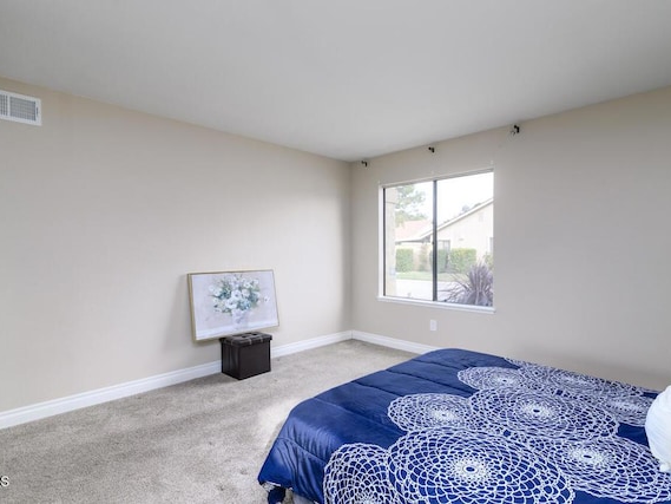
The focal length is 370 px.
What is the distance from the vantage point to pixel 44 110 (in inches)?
112

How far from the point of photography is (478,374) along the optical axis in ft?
7.61

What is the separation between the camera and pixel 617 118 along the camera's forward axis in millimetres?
3063

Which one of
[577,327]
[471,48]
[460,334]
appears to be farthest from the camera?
[460,334]

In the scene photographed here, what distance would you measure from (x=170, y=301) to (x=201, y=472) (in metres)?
1.81

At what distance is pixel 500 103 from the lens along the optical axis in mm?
3151

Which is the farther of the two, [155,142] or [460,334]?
[460,334]

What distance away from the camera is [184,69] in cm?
256

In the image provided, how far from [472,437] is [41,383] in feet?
10.1

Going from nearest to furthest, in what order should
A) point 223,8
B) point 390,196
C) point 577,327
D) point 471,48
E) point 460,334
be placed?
point 223,8
point 471,48
point 577,327
point 460,334
point 390,196

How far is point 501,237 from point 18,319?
13.7ft

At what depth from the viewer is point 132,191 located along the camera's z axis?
130 inches

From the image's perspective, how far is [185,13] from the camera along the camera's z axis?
1.97 m

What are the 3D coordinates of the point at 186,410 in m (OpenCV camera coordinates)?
(-1.17, 1.25, 2.94)

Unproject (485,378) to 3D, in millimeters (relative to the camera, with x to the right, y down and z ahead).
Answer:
(910, 765, 2256)

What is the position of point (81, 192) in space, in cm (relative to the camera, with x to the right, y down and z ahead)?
(-206, -48, 303)

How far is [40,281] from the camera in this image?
111 inches

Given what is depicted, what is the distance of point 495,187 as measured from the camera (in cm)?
380

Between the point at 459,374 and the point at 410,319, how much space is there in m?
2.25

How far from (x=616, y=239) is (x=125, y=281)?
4177 mm

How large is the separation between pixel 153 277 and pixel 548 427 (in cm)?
321

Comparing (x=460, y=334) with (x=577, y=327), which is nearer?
(x=577, y=327)

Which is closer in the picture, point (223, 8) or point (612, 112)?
point (223, 8)
